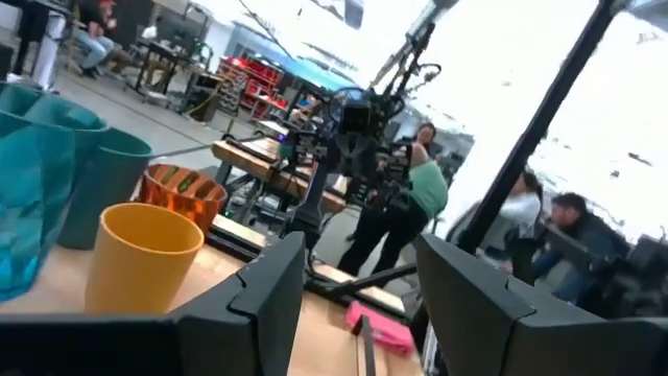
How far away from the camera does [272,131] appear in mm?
2436

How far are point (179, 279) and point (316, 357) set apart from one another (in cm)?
18.4

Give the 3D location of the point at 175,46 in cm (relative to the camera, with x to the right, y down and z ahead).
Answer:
(-249.9, -224.7, 522.8)

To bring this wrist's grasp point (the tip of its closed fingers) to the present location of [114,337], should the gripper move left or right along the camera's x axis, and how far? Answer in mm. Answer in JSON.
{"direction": "left", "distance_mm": 33}

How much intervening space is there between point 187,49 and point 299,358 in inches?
233.46

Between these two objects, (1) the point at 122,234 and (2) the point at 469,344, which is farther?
(1) the point at 122,234

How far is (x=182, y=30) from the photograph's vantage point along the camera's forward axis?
5.189 meters

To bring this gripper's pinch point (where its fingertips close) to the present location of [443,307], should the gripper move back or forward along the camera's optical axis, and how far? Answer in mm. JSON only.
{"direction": "back", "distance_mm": 23}

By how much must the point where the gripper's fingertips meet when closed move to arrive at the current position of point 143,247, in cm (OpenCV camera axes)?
(-18.7, 3.3, 19.8)

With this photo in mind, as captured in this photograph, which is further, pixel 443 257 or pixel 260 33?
pixel 260 33

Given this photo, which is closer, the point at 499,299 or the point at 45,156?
the point at 499,299

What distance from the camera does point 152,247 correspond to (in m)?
0.311

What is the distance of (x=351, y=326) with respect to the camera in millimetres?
730

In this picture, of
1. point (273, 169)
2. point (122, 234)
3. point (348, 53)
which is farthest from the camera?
point (348, 53)

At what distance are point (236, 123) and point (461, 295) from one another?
593.2cm

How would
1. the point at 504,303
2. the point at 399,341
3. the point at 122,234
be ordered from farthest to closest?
the point at 399,341 → the point at 122,234 → the point at 504,303

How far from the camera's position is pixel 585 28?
0.672 meters

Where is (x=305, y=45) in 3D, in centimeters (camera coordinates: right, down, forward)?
(-48.0, -225.6, 523.8)

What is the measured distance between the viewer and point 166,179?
0.394 meters

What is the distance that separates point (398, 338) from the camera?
0.724 metres

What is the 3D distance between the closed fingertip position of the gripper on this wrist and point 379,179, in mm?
436

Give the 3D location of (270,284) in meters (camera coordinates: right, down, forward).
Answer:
(-0.014, 0.020, 0.070)

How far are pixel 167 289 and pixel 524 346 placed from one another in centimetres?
28.1

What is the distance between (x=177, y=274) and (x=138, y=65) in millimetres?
6038

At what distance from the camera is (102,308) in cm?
26.6

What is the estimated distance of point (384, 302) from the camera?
857 millimetres

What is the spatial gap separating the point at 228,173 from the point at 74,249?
5.215ft
